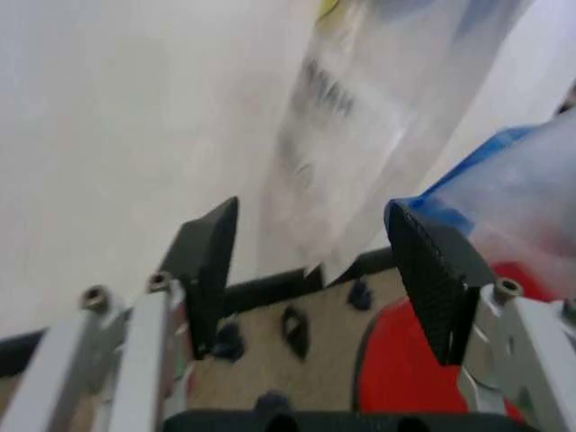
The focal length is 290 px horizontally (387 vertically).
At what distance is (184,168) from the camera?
1.039 ft

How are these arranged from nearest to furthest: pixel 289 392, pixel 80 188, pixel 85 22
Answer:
pixel 85 22 < pixel 80 188 < pixel 289 392

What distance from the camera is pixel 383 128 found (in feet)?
0.869

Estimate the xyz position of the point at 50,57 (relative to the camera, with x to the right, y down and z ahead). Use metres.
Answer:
(-0.184, -0.095, 0.224)

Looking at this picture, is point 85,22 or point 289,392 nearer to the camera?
point 85,22

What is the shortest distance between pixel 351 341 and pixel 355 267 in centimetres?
10.5

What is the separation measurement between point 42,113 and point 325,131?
249 millimetres

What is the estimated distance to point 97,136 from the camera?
26.7 cm

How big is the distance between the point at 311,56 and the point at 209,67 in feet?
0.345

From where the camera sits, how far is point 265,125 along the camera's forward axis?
32.8 centimetres

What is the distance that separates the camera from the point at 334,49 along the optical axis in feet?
0.929

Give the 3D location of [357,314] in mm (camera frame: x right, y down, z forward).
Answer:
(132, 131, 538)

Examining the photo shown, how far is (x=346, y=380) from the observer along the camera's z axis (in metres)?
0.468

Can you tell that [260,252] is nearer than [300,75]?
No

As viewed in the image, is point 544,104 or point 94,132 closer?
point 94,132

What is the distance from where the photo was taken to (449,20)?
228 millimetres

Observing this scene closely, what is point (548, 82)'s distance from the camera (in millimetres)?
494

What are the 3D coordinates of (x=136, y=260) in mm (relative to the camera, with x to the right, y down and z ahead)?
(-184, 37, 356)

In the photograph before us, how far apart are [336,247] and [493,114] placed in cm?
38.3

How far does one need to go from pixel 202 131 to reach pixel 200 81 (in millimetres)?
41

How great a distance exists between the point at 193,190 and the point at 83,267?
0.466 ft

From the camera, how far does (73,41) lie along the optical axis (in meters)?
0.225

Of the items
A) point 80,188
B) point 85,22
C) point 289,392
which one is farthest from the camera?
point 289,392
